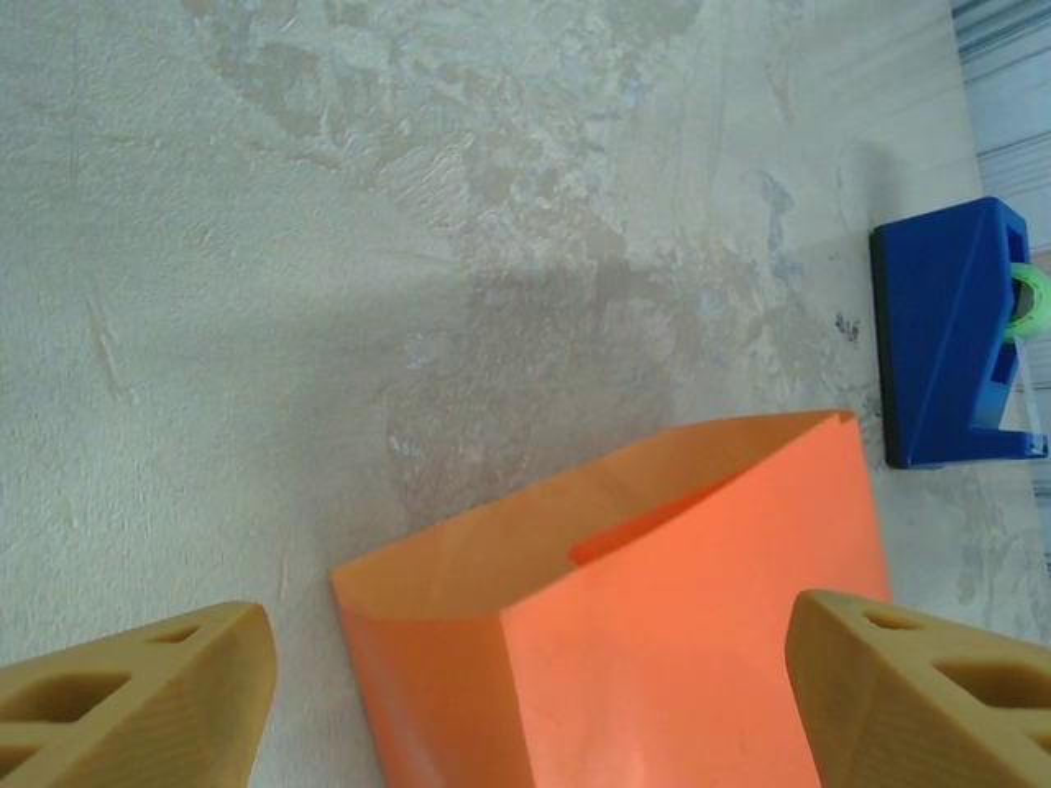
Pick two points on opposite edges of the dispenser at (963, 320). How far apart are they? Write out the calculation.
True size: about 14.5 cm
Edge pixels: (955, 206), (974, 460)
Size in pixels = sqrt((974 - 955)^2 + (460 - 206)^2) = 255 px
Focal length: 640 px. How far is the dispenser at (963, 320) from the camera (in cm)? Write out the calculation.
Depth = focal length * true size / size in pixels = 640 * 14.5 / 255 = 36.4 cm
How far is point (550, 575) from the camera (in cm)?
12.3
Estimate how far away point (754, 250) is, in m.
0.313
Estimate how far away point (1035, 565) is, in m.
0.548
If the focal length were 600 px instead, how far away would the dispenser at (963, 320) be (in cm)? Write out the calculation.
Depth = focal length * true size / size in pixels = 600 * 14.5 / 255 = 34.1 cm
